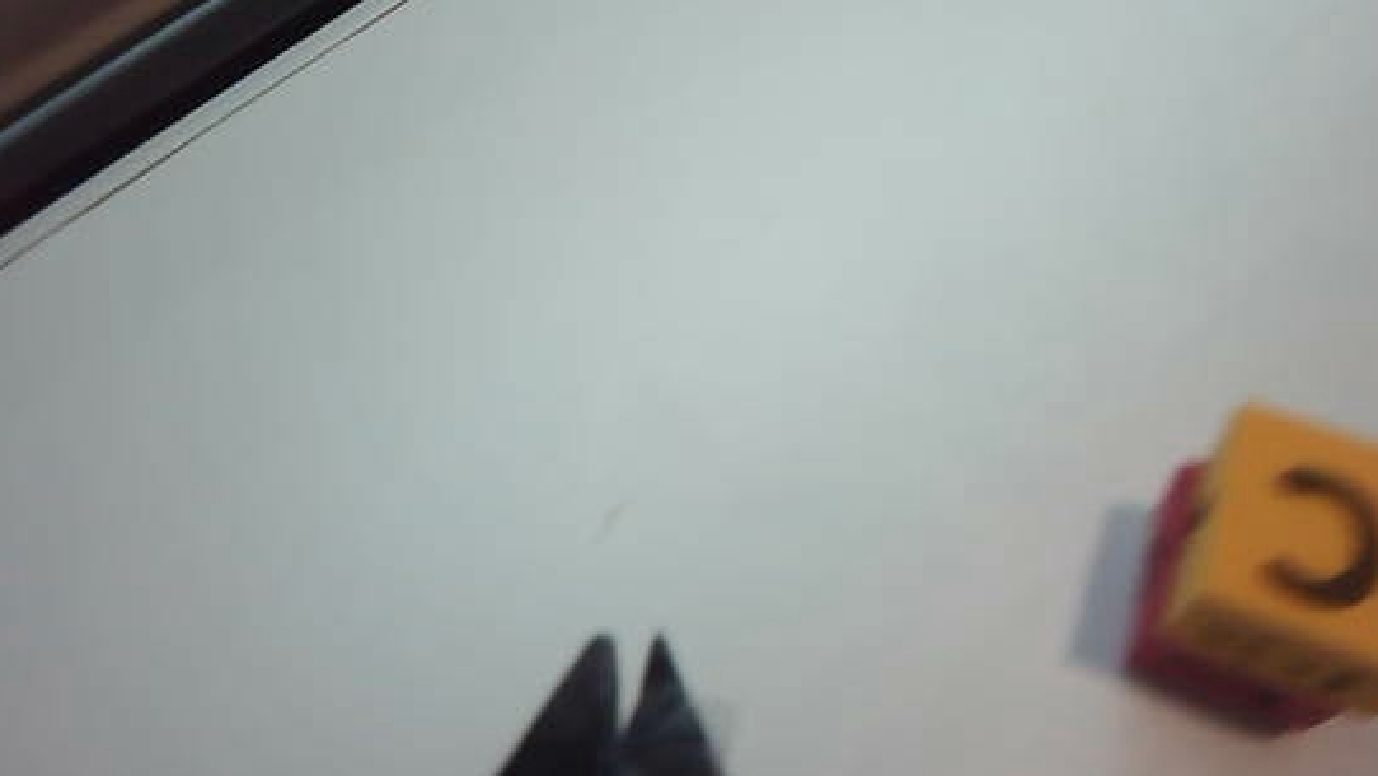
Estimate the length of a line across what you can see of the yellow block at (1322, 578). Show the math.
True size ~ 6.1 cm
Edge pixels: (1287, 685), (1368, 441)
Apparent size = sqrt((1368 - 1287)**2 + (685 - 441)**2) = 257 px
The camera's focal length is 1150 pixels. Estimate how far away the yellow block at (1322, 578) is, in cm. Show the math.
Depth = focal length * true size / apparent size = 1150 * 6.1 / 257 = 27.3 cm
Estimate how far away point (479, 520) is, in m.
0.390
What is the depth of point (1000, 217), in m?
0.423
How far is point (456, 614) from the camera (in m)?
0.375
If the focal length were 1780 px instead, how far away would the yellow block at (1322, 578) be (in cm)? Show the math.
Depth = focal length * true size / apparent size = 1780 * 6.1 / 257 = 42.2 cm
